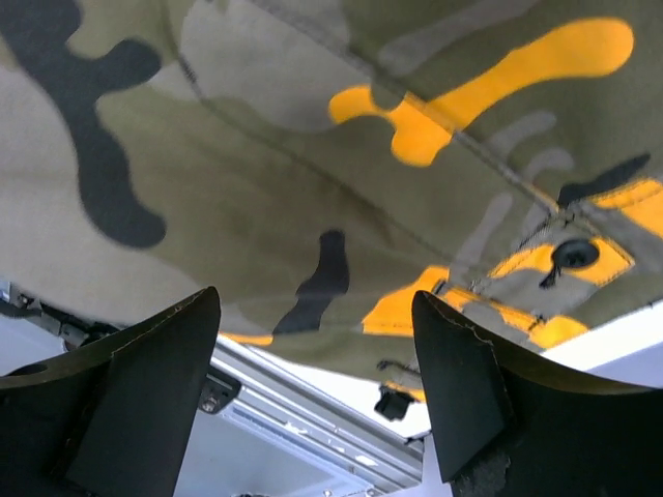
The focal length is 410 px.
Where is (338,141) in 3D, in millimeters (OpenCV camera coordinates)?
(3, -46, 166)

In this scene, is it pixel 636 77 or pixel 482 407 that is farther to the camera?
pixel 636 77

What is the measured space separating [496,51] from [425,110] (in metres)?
0.030

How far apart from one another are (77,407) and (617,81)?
17.1cm

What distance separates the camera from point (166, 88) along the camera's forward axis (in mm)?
162

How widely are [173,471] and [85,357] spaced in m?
0.045

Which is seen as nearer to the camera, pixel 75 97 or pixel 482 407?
pixel 482 407

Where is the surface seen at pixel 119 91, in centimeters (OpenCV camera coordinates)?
(-8.3, -6.4, 15.8)

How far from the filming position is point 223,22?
14.3cm

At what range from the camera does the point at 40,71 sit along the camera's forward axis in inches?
5.87

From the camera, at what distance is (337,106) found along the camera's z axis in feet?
0.512

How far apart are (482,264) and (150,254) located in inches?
6.07

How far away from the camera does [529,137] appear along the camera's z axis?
0.153 meters

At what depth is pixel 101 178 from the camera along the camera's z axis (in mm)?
166

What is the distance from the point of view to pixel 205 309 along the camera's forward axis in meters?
0.131

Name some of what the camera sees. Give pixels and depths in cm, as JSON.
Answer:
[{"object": "trousers", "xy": [311, 155], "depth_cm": 17.3}]

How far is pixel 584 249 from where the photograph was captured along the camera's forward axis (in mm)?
175

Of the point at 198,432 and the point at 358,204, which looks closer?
the point at 358,204
